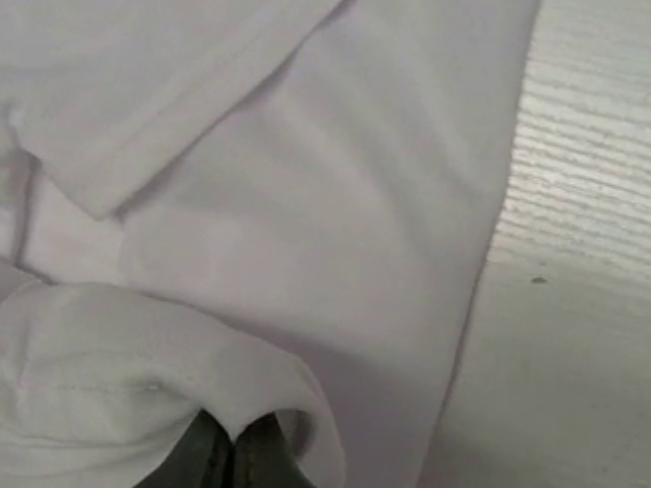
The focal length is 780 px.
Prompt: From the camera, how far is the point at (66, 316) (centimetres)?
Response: 18.3

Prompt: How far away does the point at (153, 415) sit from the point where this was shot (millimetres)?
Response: 164

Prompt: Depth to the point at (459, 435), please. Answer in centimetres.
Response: 20.4

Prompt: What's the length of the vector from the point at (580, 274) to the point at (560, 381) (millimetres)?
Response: 27

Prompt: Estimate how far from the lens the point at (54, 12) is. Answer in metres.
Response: 0.238

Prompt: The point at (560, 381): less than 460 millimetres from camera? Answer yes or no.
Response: yes

